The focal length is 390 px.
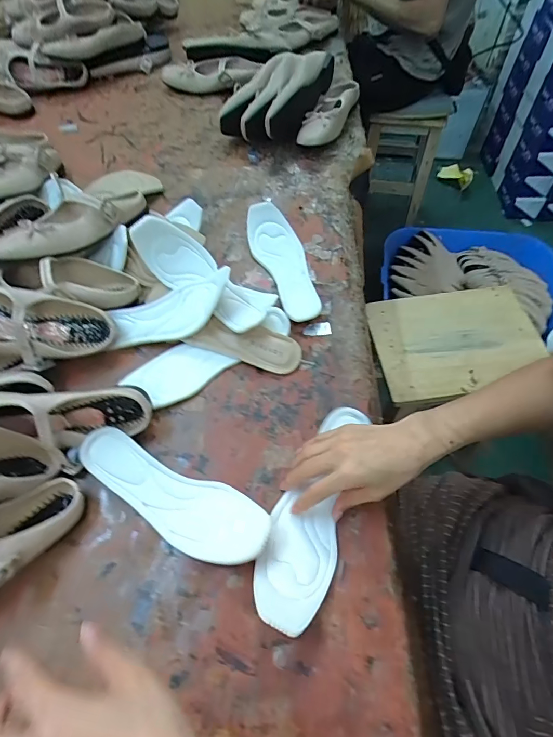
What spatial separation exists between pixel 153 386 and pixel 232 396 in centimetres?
10.5

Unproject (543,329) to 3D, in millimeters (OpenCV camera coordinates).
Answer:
(836, -121, 1209)

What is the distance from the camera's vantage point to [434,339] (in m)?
0.78

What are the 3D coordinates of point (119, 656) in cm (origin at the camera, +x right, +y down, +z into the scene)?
(-10.8, 19.8, 26.6)

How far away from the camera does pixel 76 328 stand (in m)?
0.52

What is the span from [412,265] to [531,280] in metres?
0.38

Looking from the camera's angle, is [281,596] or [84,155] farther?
[84,155]

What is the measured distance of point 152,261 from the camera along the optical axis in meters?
0.56

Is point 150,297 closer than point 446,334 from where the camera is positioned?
Yes

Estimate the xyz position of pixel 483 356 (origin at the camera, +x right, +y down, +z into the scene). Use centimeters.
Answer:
(40.5, -2.3, 75.7)

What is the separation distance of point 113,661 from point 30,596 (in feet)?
0.64

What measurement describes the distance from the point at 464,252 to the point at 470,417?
3.996 ft

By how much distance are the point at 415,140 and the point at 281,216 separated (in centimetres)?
100.0

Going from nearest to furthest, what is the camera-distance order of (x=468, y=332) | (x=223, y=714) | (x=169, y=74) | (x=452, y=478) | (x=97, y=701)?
(x=97, y=701) < (x=223, y=714) < (x=452, y=478) < (x=468, y=332) < (x=169, y=74)

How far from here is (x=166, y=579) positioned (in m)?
0.40

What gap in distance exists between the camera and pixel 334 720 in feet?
1.11

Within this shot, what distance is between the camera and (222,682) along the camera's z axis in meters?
0.35

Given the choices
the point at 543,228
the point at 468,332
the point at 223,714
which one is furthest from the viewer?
the point at 543,228

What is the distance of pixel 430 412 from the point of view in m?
0.40

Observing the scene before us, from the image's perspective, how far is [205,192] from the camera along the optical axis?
0.72 metres

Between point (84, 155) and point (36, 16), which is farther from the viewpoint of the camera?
point (36, 16)

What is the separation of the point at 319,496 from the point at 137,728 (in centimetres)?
22.0

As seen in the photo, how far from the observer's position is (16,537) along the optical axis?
0.39m
